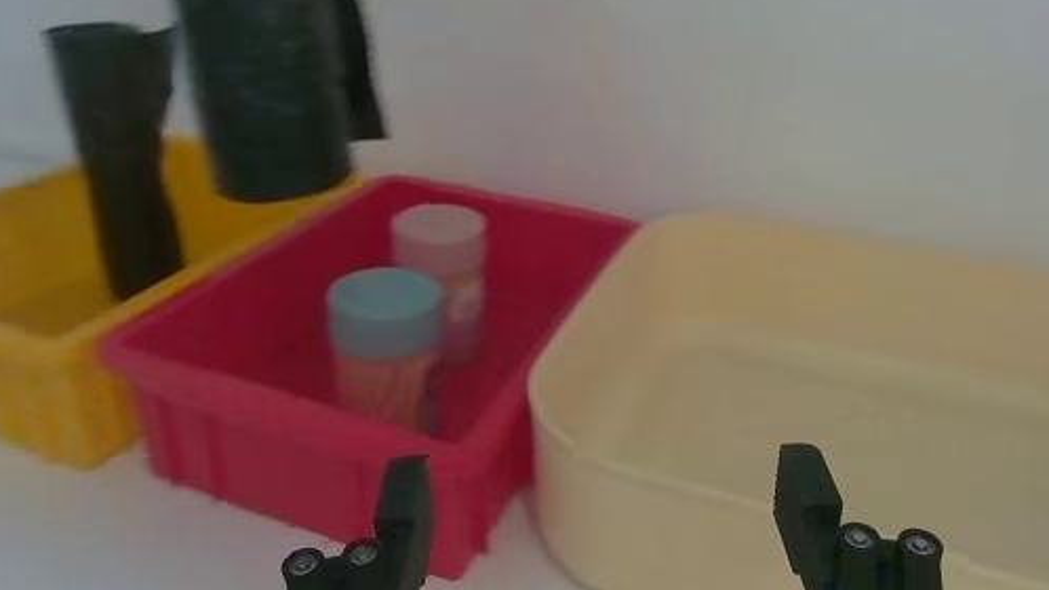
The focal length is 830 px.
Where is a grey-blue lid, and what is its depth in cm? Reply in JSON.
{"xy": [384, 308], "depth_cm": 34.6}
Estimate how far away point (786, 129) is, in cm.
44.3
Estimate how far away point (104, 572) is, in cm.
32.7
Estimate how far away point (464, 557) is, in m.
0.322
